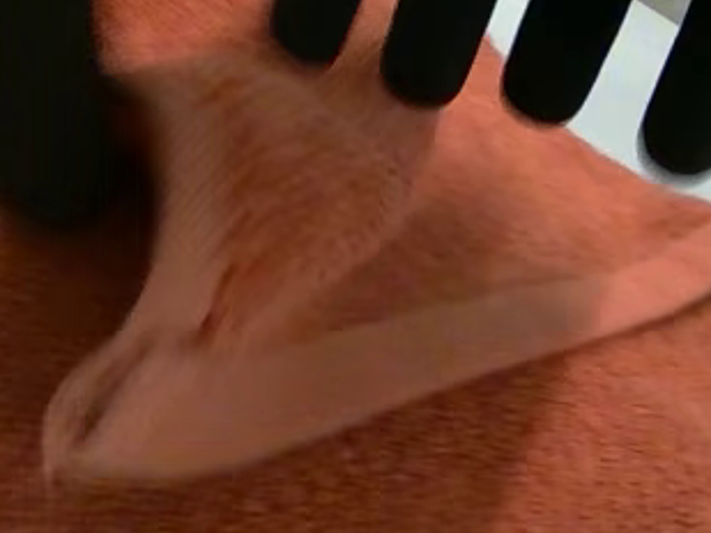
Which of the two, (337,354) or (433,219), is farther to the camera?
(433,219)

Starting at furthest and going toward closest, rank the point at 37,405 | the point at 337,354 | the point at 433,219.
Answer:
the point at 433,219
the point at 337,354
the point at 37,405

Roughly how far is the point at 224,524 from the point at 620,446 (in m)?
0.080

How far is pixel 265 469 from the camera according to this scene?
0.414ft

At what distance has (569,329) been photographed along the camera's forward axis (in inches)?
7.09

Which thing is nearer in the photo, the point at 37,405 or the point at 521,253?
the point at 37,405

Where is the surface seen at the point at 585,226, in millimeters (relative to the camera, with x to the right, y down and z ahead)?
(54, -10, 212)

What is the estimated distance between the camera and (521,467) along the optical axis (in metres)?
0.150

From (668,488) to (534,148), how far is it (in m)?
0.098

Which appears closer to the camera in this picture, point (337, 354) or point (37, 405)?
point (37, 405)

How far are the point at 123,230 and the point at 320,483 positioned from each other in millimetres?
48

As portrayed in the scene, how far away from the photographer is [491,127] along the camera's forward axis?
0.226 meters

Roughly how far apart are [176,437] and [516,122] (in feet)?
0.483

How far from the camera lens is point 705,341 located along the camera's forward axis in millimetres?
208

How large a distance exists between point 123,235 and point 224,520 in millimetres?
46

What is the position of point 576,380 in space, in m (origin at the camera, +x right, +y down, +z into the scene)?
(0.042, 0.022, 0.174)

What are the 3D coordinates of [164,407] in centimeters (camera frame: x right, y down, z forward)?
(-2.5, 1.8, 11.9)

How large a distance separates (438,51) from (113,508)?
8.2 cm

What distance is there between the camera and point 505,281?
7.06 inches

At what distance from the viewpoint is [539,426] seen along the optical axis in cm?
15.9

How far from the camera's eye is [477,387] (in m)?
0.158

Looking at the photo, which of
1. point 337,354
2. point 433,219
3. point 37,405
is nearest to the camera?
point 37,405

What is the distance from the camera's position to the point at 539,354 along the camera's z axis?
0.171 m
